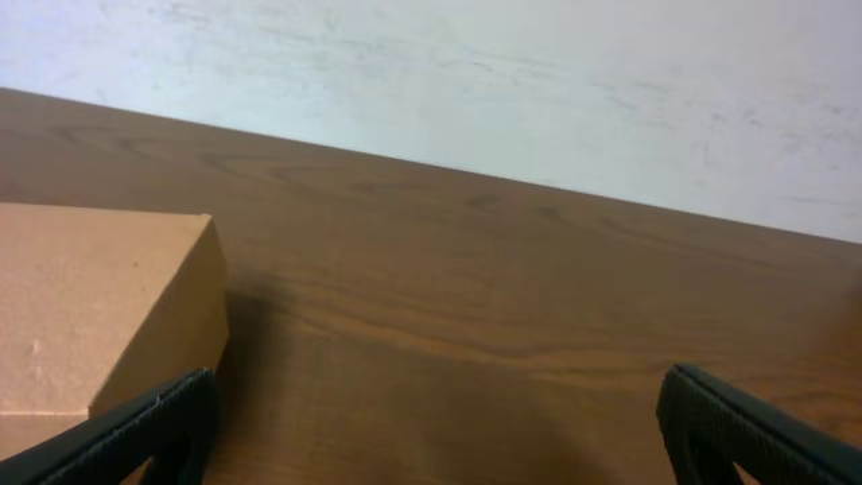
**Checking alignment with the cardboard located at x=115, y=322: does the arm go left or right?
[A] right
[B] left**
[B] left

**the depth at the cardboard?
[A] 17 centimeters
[B] 168 centimeters
[C] 79 centimeters
[D] 37 centimeters**
[A] 17 centimeters

